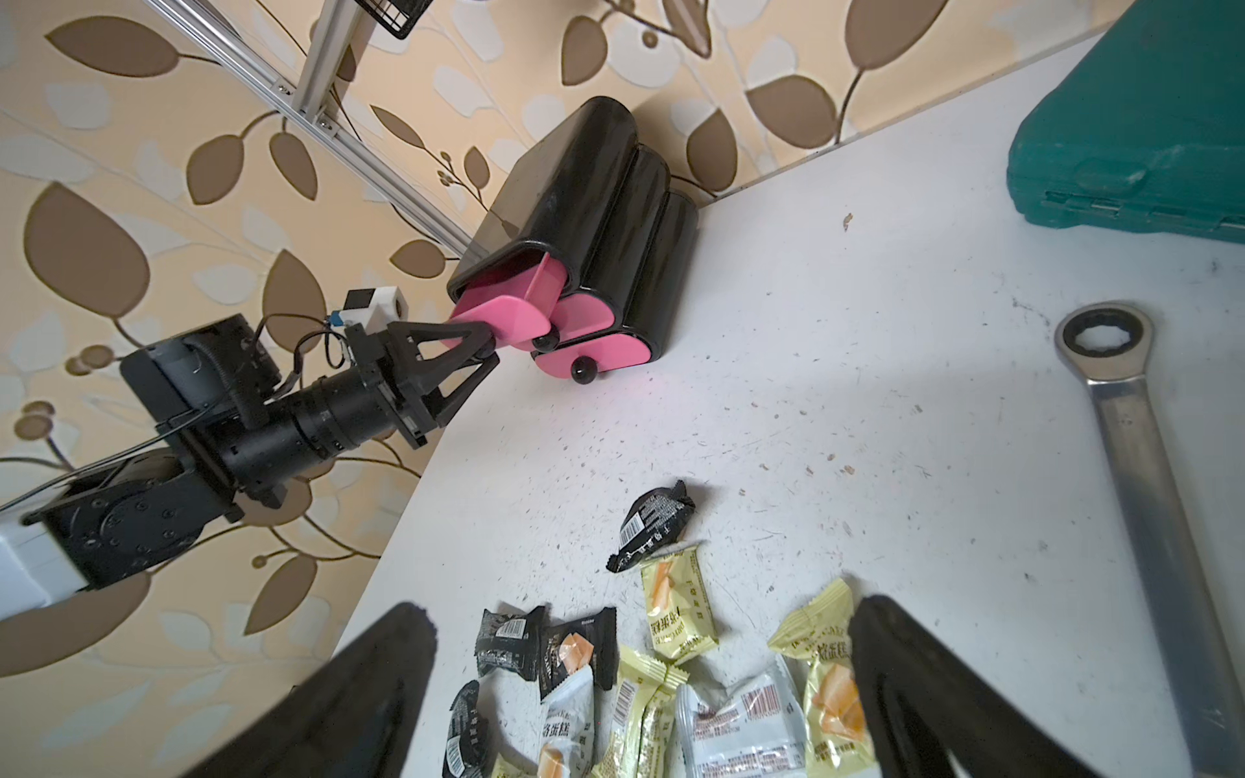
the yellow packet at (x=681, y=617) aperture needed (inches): 1.7
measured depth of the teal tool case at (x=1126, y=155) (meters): 0.215
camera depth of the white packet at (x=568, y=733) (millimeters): 299
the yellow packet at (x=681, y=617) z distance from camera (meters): 0.292
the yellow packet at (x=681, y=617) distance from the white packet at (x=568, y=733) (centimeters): 11.0
